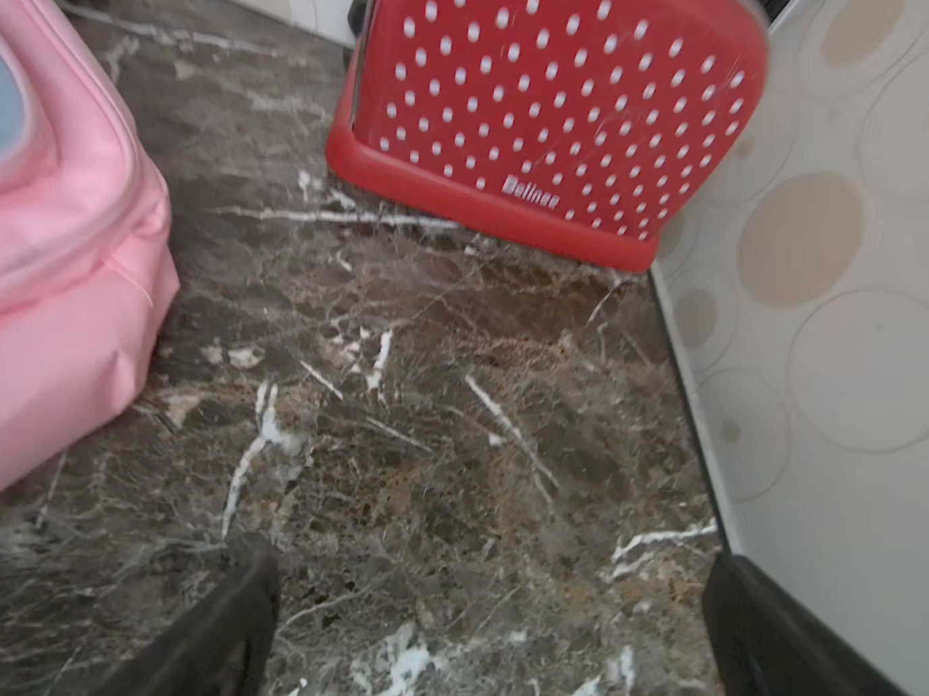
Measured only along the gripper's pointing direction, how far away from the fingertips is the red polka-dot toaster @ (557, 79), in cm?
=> approx. 24.5 centimetres
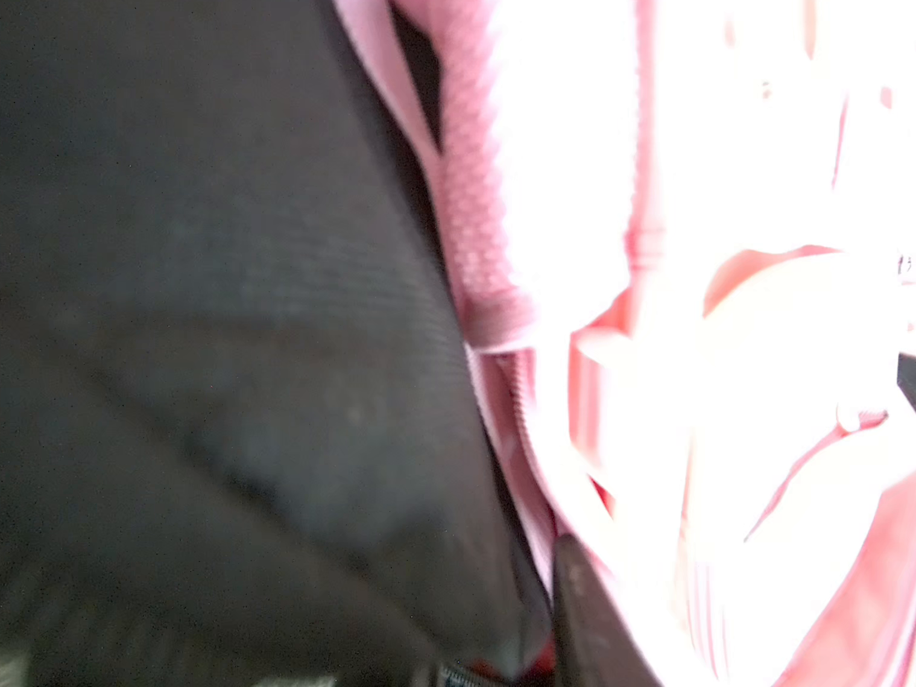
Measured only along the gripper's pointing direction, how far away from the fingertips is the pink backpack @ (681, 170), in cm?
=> approx. 1.5 centimetres
